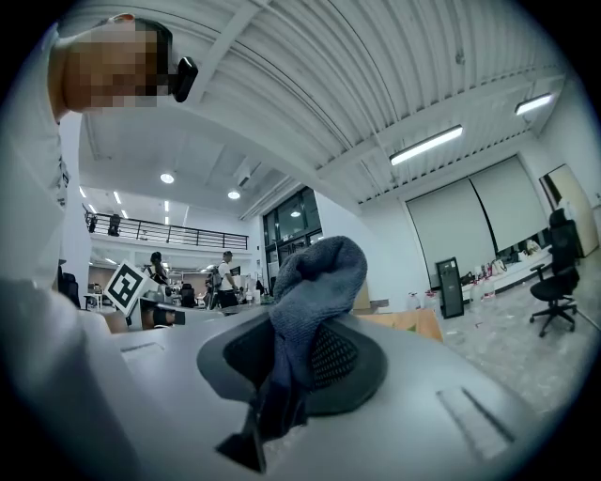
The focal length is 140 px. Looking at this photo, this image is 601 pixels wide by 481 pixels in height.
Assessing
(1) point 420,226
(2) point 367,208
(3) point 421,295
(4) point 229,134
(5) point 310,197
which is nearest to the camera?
(4) point 229,134

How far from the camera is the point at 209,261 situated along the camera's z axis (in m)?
6.809

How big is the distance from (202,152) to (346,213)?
18.339 ft

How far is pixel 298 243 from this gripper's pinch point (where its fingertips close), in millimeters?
5799

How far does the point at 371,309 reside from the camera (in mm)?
3078

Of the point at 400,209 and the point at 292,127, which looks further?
the point at 400,209

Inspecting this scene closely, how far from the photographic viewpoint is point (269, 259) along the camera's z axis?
7172 mm

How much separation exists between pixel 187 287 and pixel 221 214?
4.394 metres

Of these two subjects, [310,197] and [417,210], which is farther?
[310,197]

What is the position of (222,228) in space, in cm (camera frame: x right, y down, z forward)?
(-424.4, -50.7, 739.2)

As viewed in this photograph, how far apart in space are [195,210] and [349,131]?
7871 mm

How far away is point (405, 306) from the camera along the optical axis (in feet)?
8.739

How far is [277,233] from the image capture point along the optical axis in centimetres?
703.7

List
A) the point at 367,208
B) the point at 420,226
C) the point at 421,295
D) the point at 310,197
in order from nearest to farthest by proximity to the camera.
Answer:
the point at 421,295 < the point at 420,226 < the point at 367,208 < the point at 310,197

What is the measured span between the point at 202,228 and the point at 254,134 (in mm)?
6906

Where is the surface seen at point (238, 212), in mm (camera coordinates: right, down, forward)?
(-3593, -1525, 8221)

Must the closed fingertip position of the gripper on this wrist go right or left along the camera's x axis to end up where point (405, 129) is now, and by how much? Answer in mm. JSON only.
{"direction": "right", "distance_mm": 1429}

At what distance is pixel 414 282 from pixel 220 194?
8830mm

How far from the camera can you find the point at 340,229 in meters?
4.250

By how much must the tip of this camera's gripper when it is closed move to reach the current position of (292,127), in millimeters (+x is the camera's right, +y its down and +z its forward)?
(-62, -1442, 1415)

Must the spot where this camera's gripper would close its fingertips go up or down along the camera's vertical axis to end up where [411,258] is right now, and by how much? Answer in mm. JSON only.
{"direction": "down", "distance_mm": 437}

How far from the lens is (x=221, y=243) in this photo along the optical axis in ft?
23.420

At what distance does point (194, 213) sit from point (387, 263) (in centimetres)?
856.0

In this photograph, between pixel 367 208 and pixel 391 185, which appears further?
pixel 367 208

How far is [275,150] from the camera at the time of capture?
5.254 ft

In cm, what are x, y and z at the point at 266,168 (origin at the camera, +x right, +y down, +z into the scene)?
(-132.3, -288.2, 550.4)

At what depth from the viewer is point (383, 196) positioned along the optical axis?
3.330 m
